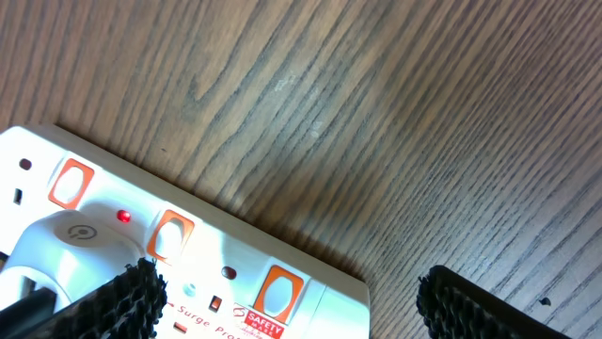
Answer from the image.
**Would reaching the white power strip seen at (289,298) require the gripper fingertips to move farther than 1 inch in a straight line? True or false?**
true

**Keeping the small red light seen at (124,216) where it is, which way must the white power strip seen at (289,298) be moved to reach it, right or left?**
left

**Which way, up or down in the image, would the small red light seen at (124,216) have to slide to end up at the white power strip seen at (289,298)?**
down

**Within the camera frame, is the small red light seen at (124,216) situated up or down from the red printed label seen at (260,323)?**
up

